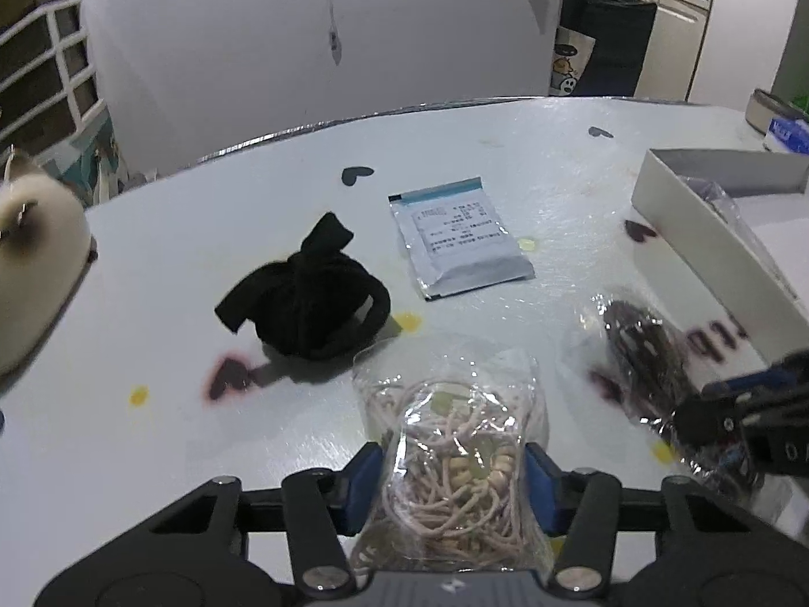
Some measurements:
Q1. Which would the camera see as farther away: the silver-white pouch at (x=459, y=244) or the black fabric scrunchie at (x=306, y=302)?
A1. the silver-white pouch

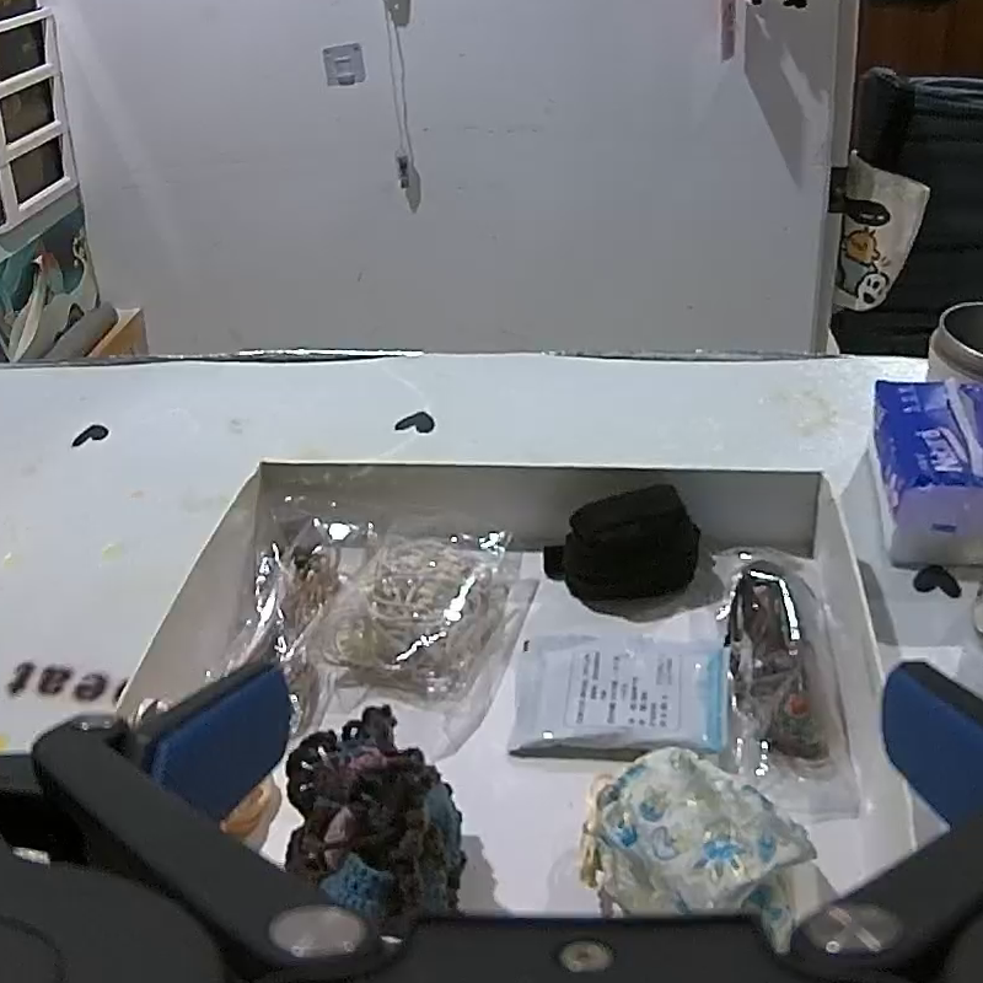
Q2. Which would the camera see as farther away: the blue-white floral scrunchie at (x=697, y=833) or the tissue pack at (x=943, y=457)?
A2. the tissue pack

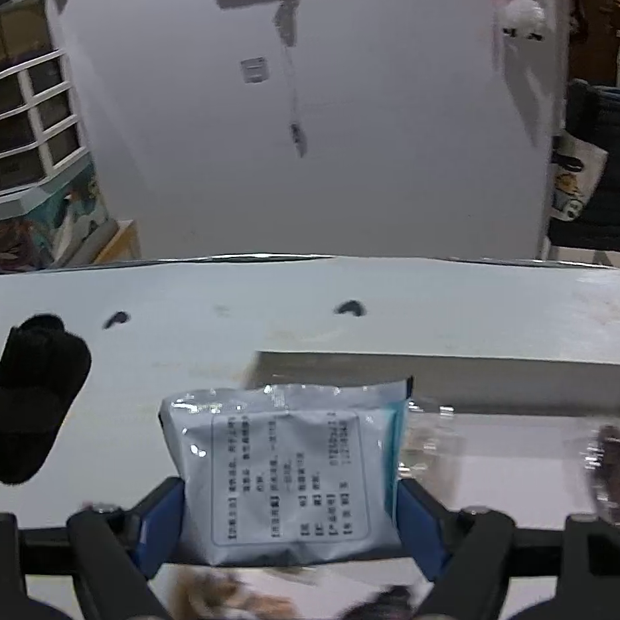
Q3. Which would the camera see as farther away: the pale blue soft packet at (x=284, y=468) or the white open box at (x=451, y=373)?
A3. the white open box

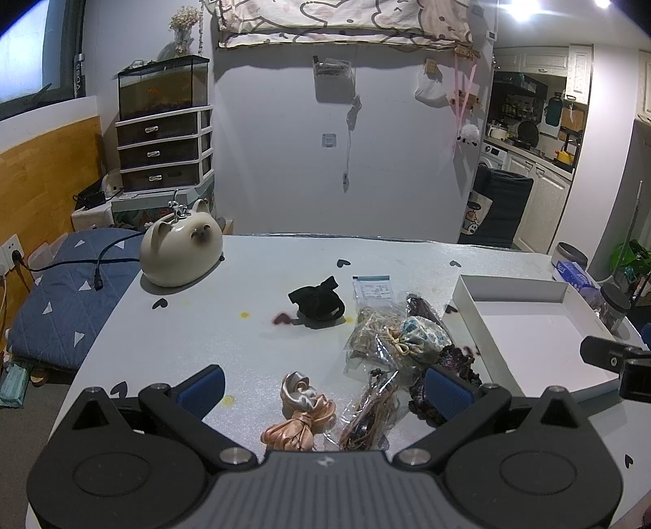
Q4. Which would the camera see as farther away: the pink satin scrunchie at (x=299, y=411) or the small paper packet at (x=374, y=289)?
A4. the small paper packet

